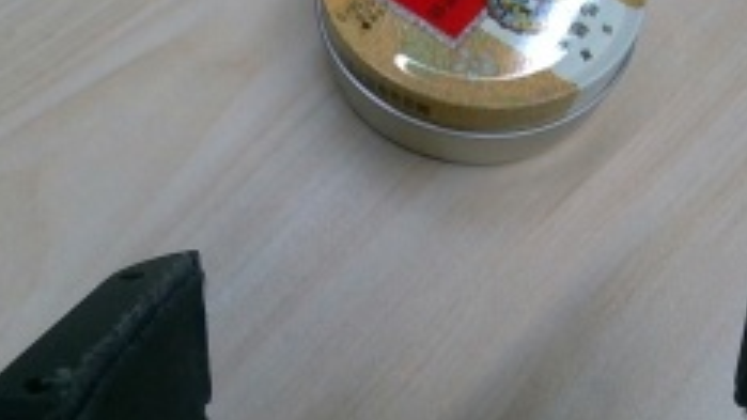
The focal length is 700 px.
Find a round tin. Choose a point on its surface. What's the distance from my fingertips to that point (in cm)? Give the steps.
Where the fingertips would meet: at (473, 293), depth ≈ 11.4 cm
Round tin: at (482, 1), depth ≈ 14.4 cm
Ahead = object depth - fingertip depth = 14.4 - 11.4 = 3.0 cm
Right of the fingertips ≈ 0.5 cm
Down from the fingertips ≈ -5.8 cm
Straight-line distance = √(ahead² + right² + down²) = √(3.0² + 0.5² + (-5.8)²) = 6.5 cm
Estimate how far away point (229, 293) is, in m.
0.143
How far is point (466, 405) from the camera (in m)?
0.137
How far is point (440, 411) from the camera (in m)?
0.136
